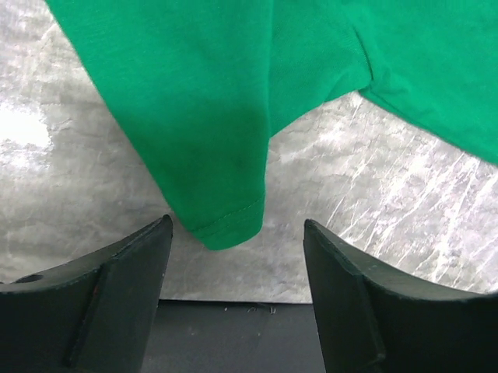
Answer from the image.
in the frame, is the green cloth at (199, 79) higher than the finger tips Yes.
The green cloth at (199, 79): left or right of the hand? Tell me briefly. Hmm, left.
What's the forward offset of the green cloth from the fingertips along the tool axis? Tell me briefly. Roughly 3.7 cm ahead of the tips.
